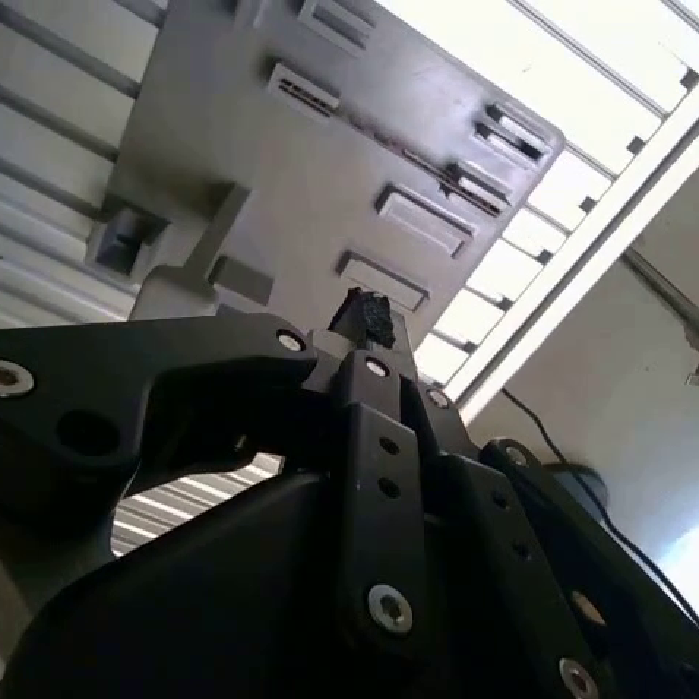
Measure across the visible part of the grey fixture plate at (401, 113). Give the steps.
Actual size ≈ 21.8 cm
Edge pixels: (142, 85), (502, 231)
Apparent size = √((502 − 142)² + (231 − 85)²) = 388 px
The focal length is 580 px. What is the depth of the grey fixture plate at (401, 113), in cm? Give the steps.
Distance = focal length × actual size ÷ apparent size = 580 × 21.8 ÷ 388 = 32.6 cm
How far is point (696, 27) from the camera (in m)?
0.295
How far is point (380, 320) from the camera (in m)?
0.149
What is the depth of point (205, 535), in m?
0.069
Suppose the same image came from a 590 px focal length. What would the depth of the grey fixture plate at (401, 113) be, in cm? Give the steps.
Distance = focal length × actual size ÷ apparent size = 590 × 21.8 ÷ 388 = 33.1 cm
